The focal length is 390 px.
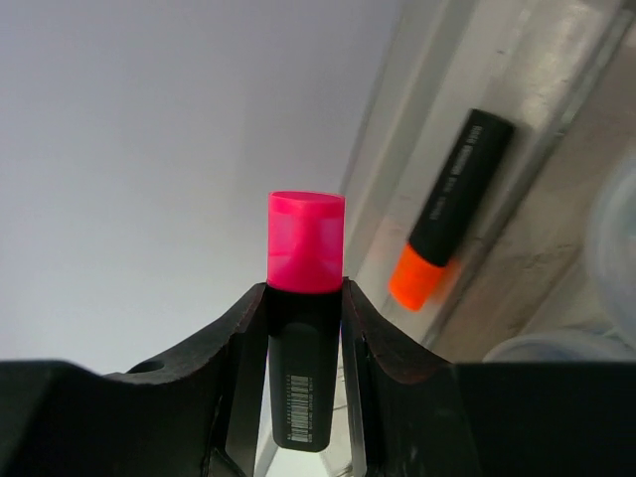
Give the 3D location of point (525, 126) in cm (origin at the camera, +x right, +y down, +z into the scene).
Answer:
(8.7, -4.8, 16.4)

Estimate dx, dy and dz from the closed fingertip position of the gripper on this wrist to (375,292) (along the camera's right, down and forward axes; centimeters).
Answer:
(4.2, 1.5, 11.4)

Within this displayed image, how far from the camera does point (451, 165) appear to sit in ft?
0.600

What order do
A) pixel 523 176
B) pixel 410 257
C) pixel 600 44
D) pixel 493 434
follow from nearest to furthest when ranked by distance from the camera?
pixel 493 434
pixel 600 44
pixel 523 176
pixel 410 257

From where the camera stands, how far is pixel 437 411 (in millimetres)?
41

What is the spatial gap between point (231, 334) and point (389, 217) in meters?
0.169

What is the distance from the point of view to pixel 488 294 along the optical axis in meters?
0.184

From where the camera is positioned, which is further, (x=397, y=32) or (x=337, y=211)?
(x=397, y=32)

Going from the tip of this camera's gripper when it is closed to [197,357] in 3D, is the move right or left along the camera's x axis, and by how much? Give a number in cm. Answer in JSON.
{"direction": "left", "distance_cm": 2.0}

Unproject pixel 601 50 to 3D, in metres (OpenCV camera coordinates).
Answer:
(0.100, -0.068, 0.138)

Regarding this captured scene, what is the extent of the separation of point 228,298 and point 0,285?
0.473ft

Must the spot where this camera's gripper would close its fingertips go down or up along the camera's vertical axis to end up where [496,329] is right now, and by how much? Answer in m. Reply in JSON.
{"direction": "down", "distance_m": 0.021}

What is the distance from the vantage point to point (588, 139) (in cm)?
14.3

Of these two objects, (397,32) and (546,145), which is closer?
(546,145)

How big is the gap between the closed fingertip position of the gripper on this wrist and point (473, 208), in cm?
9.2

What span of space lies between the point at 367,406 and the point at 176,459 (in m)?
0.033

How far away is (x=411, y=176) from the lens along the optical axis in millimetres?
226

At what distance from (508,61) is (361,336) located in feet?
0.470

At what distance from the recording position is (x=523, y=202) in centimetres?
16.7

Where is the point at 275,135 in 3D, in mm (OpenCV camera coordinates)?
(-27, -64, 239)

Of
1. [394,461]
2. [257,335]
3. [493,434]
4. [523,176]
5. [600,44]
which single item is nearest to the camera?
[493,434]

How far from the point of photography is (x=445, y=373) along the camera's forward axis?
37mm

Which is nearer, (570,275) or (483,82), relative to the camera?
(570,275)

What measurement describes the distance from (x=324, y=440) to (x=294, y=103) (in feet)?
0.585

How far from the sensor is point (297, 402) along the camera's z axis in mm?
148

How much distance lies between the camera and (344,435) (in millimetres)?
307

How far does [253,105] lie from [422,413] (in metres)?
0.213
